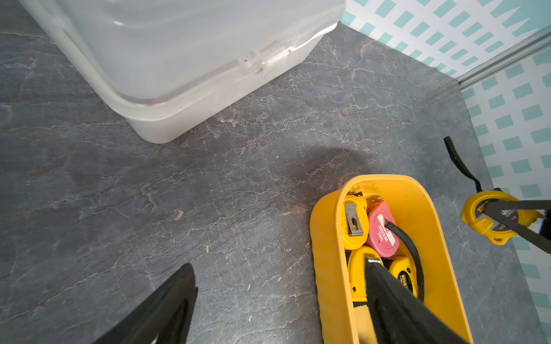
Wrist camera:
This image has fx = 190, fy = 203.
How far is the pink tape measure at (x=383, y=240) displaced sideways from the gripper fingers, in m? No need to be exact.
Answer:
0.13 right
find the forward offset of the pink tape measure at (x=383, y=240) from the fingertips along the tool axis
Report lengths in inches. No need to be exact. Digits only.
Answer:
5
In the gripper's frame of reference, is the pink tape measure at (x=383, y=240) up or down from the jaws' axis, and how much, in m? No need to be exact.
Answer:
0.10 down
